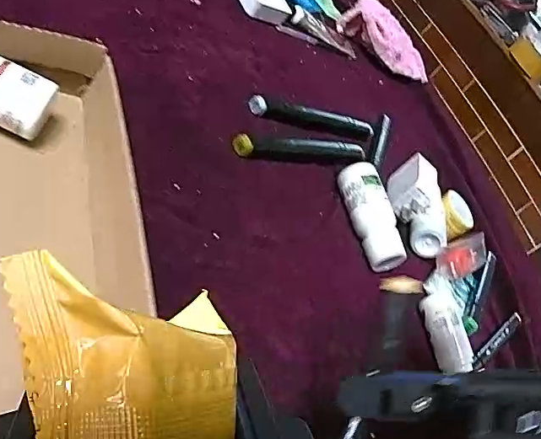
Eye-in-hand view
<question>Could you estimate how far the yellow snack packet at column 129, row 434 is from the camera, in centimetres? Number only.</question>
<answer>6.8</answer>
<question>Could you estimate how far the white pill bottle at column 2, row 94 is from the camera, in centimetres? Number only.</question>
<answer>23.0</answer>
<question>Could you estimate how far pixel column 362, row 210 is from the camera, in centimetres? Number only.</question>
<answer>39.1</answer>
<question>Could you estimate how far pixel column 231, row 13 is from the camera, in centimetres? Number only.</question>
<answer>49.6</answer>
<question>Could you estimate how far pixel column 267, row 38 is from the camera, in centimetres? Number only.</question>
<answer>50.9</answer>
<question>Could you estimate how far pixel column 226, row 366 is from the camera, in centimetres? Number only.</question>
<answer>9.4</answer>
